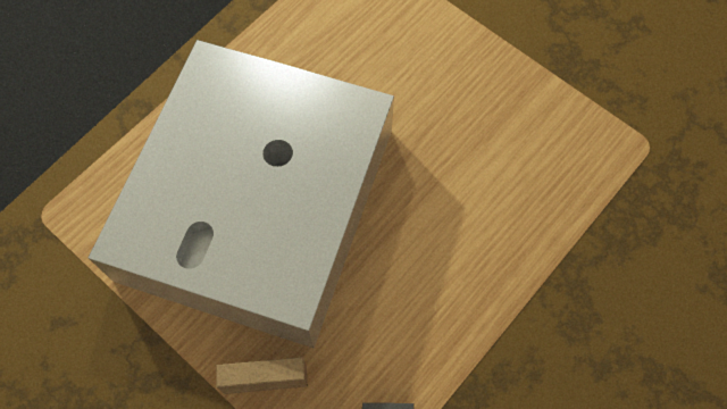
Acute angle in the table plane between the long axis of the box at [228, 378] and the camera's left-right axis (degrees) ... 5
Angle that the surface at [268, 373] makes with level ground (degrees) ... 0
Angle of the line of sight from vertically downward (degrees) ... 23
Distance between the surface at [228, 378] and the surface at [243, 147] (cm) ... 19
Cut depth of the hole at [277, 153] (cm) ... 4
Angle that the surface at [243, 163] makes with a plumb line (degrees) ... 90
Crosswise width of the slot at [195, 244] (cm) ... 2
